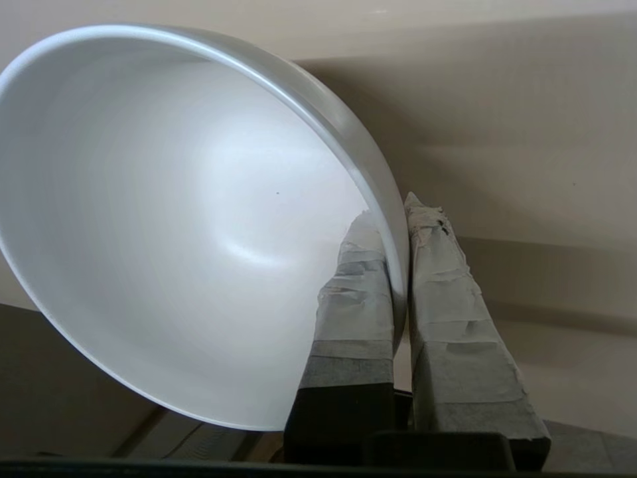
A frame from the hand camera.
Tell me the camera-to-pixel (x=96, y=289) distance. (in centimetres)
23.8 cm.
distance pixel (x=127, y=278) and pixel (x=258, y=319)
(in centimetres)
7.4 cm.
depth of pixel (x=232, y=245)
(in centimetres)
25.3 cm.
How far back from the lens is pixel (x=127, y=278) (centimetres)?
24.4 cm.
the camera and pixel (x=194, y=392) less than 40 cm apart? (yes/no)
Yes.
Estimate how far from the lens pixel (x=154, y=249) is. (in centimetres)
24.6 cm.
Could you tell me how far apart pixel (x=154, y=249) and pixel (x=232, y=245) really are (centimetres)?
4.2 cm.
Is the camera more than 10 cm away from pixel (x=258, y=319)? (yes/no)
Yes.
